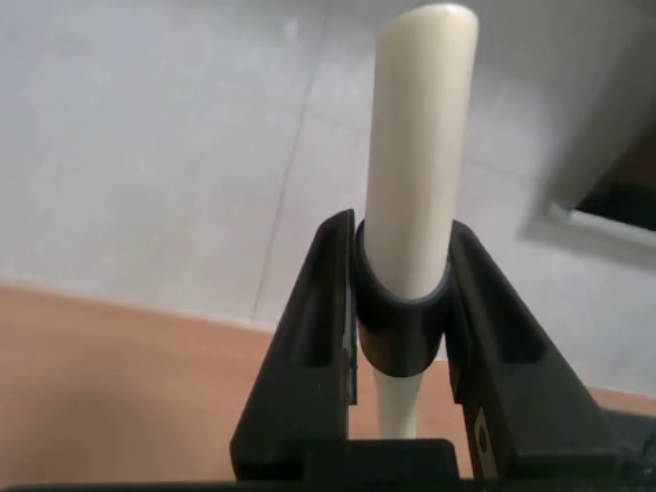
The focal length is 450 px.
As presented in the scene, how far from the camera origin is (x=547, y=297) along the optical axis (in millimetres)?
862

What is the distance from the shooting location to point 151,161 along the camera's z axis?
719 millimetres

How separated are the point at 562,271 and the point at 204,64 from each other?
730mm

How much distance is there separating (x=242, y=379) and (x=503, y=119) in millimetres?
586

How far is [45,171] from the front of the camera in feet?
2.381

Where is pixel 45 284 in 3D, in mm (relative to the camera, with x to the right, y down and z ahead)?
(-480, 67, 792)

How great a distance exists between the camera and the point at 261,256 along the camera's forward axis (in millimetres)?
801

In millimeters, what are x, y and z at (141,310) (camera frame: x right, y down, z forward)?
(-321, 113, 794)

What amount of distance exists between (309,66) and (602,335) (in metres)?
0.818

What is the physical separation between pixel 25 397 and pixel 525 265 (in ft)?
2.663

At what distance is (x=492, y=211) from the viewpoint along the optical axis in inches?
30.20

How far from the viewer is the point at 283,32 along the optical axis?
0.634 m

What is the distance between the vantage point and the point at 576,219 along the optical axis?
646 mm

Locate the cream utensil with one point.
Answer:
[420, 123]

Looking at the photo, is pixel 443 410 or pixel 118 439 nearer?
pixel 118 439

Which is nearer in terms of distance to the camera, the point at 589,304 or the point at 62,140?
the point at 62,140

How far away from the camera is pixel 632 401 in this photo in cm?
97.4
